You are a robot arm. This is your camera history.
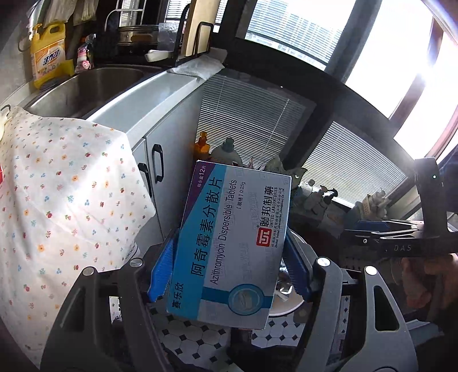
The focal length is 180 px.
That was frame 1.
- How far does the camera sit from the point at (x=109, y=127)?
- 206 mm
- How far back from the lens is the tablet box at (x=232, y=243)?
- 100 mm
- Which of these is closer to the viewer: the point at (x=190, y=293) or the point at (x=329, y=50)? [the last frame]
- The point at (x=190, y=293)
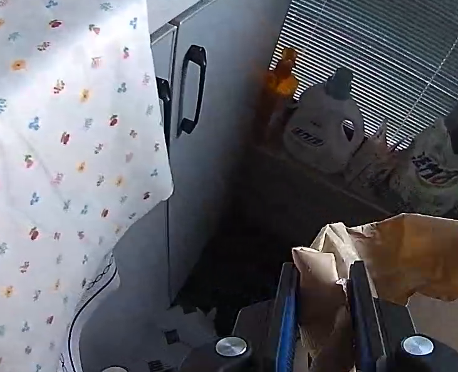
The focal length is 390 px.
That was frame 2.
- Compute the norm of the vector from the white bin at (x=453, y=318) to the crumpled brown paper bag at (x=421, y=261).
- 378 mm
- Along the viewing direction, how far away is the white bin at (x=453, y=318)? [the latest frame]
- 410 mm
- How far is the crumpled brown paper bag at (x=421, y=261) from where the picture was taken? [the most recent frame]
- 129 mm
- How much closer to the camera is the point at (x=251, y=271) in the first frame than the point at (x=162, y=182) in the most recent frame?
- 229 mm
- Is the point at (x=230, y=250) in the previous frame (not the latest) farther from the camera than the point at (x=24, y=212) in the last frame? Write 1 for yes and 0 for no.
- 0
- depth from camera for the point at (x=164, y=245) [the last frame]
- 633 mm
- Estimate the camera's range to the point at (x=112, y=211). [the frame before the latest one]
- 204 mm
